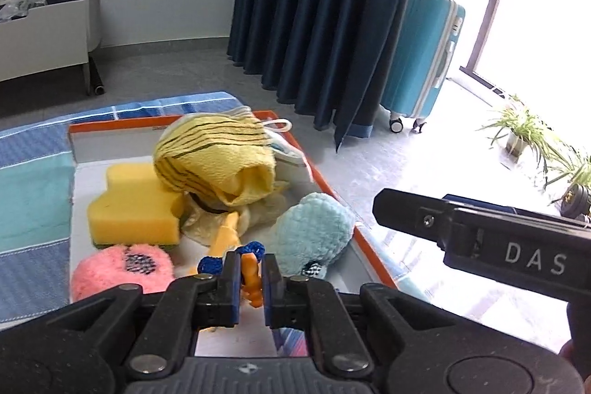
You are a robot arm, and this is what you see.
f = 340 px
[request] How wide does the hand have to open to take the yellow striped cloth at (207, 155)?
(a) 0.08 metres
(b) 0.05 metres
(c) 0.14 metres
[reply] (a)
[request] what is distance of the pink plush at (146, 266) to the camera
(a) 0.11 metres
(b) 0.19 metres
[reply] (b)
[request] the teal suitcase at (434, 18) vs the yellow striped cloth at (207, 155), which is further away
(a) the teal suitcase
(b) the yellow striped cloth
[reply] (a)
